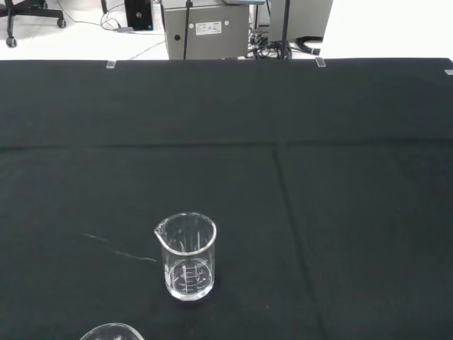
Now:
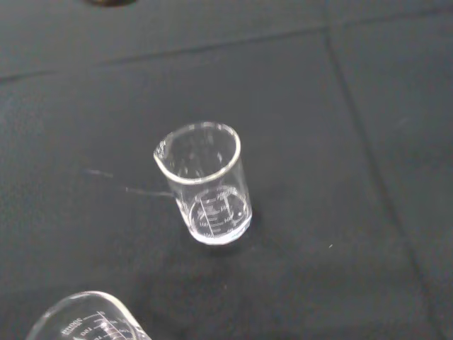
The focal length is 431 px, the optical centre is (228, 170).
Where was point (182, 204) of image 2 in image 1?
[167, 268]
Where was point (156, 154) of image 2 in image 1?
[156, 231]
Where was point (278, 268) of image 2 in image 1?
[231, 320]
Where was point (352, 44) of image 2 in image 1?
[293, 159]
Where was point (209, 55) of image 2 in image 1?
[187, 152]
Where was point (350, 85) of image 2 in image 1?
[289, 190]
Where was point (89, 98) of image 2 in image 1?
[90, 174]
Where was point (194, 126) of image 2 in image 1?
[185, 213]
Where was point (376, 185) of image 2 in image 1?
[301, 266]
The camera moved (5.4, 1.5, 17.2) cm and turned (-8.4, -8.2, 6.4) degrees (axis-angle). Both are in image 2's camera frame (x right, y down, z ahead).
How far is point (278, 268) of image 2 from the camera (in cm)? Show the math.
Same point in image 1: (231, 320)
Lens distortion: small
Without the rotation = (231, 320) rotated by (8.4, 8.2, -6.4) degrees = (305, 249)
Disparity in x = 305 - 278 = 27 px
Pixels from centre = 305 - 228 = 77 px
Depth = (focal length * move right - pixels from centre * move ahead) / disparity = (431 * 5.4 - 77 * 17.2) / 27 = (2327.4 - 1324.4) / 27 = 1003 / 27 = 37.1 cm
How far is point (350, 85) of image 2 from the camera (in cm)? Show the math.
Same point in image 1: (289, 190)
Lens distortion: small
Without the rotation = (289, 190) rotated by (8.4, 8.2, -6.4) degrees = (352, 116)
Disparity in y = 116 - 85 = 31 px
Pixels from centre = 116 - 170 = -54 px
Depth = (focal length * move down - pixels from centre * move ahead) / disparity = (431 * 1.5 - (-54) * 17.2) / 31 = (646.5 - (-928.8)) / 31 = 1575.3 / 31 = 50.8 cm
